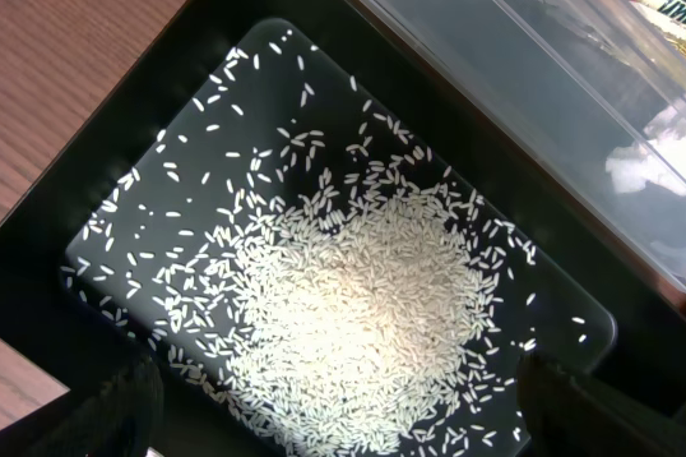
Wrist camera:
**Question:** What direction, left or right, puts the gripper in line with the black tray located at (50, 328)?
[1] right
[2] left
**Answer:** [2] left

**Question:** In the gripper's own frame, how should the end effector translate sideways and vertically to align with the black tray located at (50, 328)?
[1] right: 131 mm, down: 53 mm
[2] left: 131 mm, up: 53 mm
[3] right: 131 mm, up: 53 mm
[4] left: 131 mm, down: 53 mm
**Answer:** [4] left: 131 mm, down: 53 mm

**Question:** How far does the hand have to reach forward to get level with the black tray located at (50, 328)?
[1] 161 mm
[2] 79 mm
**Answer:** [2] 79 mm

